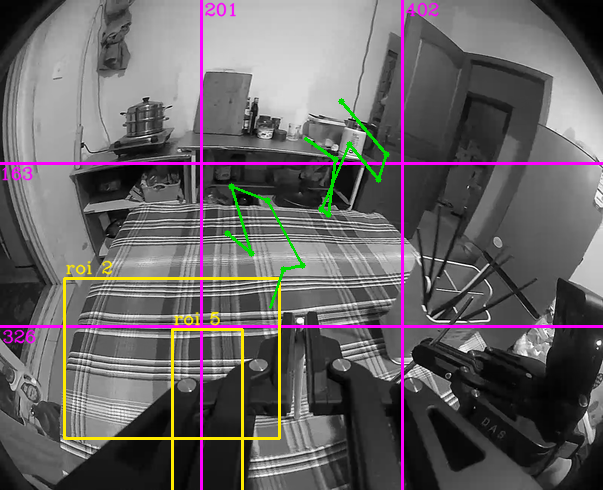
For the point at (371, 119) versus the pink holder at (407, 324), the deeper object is the point at (371, 119).
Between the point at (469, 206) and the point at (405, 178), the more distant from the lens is the point at (469, 206).
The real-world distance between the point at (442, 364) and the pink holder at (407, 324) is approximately 0.17 meters.
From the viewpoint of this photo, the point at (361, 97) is 1.41 meters away.
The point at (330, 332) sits 0.34 meters from the camera.
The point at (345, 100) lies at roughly 1.41 meters from the camera.
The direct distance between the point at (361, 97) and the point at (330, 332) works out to 1.78 meters.
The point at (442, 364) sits 0.14 meters from the camera.
